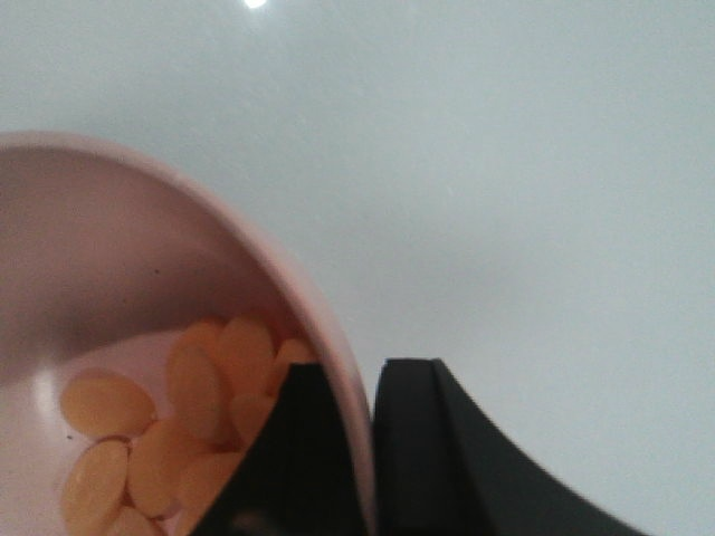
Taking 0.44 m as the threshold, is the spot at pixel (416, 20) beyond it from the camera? No
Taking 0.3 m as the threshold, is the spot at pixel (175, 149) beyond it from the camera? No
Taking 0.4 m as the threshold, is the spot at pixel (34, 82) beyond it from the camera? No
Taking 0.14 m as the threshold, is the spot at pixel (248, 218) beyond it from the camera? Yes
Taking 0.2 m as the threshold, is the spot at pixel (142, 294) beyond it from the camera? No
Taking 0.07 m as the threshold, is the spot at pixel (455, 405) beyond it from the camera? Yes
